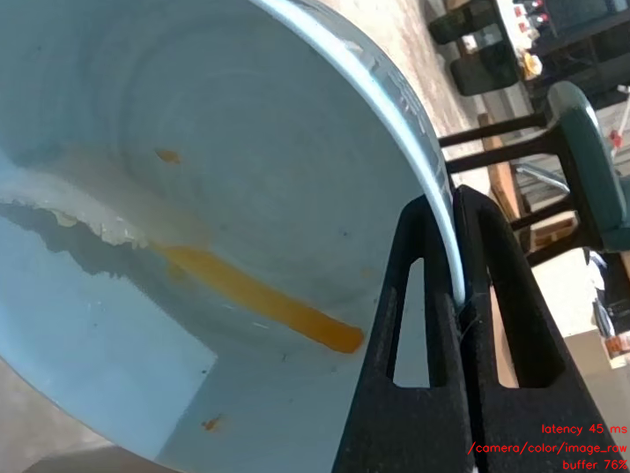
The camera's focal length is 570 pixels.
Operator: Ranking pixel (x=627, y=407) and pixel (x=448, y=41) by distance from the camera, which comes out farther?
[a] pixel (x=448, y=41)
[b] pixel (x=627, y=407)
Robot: [a]
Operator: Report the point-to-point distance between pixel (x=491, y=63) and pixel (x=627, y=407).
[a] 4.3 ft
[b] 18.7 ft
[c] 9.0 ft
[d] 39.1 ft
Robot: [c]
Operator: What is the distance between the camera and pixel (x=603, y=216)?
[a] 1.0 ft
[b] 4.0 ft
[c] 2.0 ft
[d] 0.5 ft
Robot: [b]
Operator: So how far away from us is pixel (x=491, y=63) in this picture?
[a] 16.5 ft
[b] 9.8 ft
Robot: [b]
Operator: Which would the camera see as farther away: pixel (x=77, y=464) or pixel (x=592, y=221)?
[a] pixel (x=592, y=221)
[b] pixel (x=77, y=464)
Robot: [a]
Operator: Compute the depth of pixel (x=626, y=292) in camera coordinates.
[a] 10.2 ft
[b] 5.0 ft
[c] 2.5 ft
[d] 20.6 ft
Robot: [a]
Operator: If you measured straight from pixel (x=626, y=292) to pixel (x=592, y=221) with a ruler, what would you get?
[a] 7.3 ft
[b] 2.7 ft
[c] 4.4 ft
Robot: [a]
